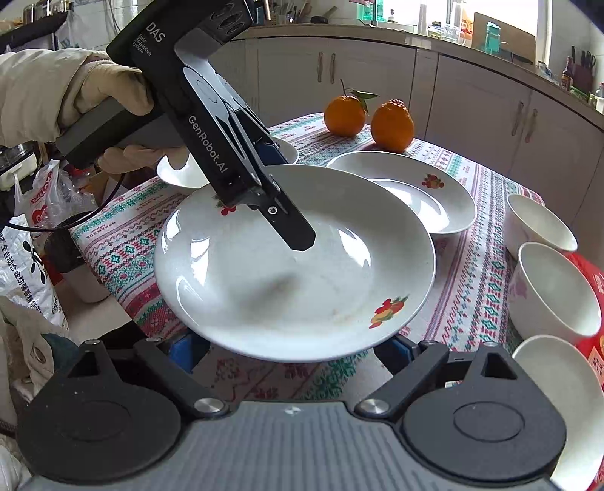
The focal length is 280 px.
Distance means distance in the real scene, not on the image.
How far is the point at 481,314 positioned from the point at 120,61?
0.329 m

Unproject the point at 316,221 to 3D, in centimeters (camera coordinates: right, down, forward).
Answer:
(1.7, -2.8, 20.6)

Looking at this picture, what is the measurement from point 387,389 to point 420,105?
45.14 inches

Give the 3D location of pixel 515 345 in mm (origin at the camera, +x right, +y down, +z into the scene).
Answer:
(187, 72, 172)

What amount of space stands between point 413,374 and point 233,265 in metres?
0.129

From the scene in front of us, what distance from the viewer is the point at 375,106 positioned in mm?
997

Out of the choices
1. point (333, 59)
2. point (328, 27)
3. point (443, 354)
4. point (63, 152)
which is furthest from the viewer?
point (333, 59)

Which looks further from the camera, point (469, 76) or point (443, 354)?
point (469, 76)

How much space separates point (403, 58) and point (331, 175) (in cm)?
99.7

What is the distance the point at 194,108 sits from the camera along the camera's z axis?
4.66 inches

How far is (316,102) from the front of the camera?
1122mm

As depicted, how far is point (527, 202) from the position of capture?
0.263m

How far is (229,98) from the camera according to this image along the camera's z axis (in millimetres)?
173

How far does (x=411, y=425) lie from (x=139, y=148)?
0.215 metres

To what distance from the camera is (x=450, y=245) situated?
267 mm

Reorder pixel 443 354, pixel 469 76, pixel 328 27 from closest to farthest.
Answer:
pixel 443 354 → pixel 469 76 → pixel 328 27

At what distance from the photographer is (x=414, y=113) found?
3.040ft

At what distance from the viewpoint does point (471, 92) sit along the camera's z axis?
741 millimetres

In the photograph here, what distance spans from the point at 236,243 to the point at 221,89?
0.111 metres

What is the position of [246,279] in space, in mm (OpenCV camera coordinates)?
(-28, 12, 167)

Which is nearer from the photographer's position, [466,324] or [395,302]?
[395,302]

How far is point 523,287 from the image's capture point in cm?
16.1

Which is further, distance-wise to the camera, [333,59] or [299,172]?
[333,59]
